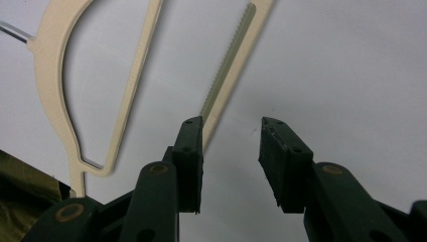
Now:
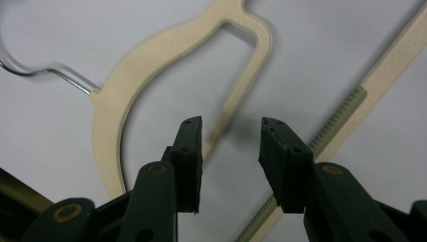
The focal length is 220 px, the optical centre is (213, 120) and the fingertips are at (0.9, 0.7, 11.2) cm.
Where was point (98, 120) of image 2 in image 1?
[39, 66]
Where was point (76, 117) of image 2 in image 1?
[19, 66]
